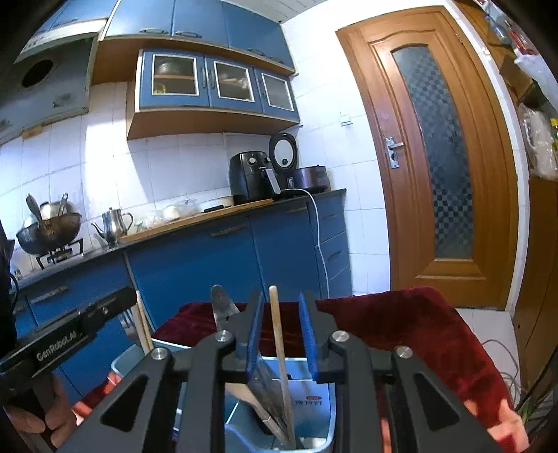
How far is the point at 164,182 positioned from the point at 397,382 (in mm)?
1233

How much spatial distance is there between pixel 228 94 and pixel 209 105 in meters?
0.16

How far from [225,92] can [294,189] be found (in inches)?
26.46

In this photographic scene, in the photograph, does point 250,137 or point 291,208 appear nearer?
point 291,208

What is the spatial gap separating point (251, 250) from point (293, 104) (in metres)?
1.14

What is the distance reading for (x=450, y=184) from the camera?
847 mm

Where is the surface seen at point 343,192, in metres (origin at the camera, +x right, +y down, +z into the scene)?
(0.418, -0.325, 1.328)

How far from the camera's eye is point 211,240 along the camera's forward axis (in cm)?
69.7

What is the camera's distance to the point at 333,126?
1227 mm

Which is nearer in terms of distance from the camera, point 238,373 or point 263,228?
point 238,373

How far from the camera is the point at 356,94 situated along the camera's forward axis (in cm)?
103.5

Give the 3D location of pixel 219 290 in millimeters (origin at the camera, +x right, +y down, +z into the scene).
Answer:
(-41, 34, 141)

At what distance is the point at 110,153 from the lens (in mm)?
770

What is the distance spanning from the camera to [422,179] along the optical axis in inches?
37.22

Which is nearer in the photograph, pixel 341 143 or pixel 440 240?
pixel 440 240

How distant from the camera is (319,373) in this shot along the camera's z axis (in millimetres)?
64

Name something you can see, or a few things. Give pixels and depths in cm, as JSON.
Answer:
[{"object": "wooden chopstick", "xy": [279, 335], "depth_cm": 11.7}, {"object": "knife blade", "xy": [219, 306], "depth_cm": 13.9}, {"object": "kettle", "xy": [113, 223], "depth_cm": 74.8}, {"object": "light blue container", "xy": [314, 401], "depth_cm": 13.6}, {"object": "black air fryer", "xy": [251, 177], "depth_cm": 105.3}]

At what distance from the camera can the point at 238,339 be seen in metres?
0.08
